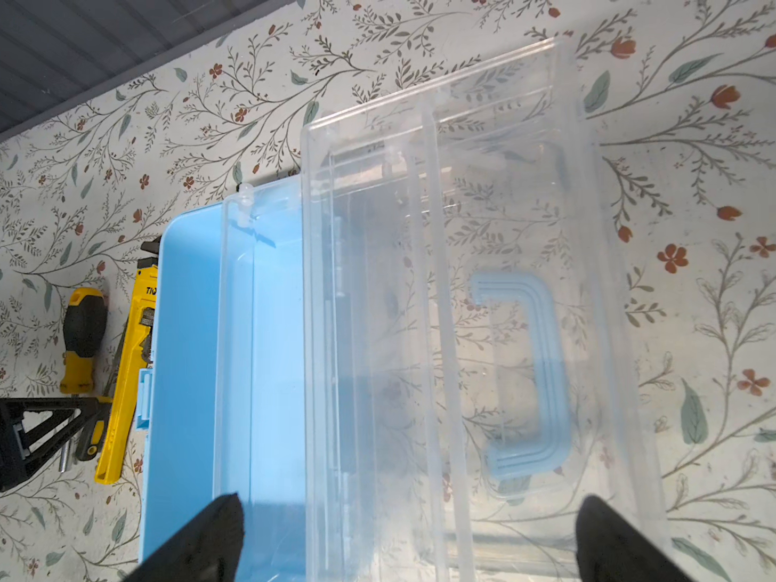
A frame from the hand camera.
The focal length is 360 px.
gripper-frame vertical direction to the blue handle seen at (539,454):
Down
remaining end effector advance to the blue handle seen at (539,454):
10.9 centimetres
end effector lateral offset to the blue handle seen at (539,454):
Right 8.8 centimetres
